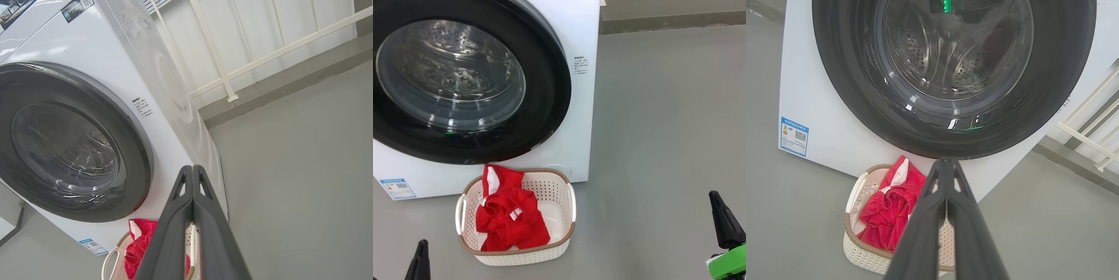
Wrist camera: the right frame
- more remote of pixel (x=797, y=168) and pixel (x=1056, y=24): Pixel (x=797, y=168).
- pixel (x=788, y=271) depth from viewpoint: 0.44 m.
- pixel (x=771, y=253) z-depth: 0.45 m.
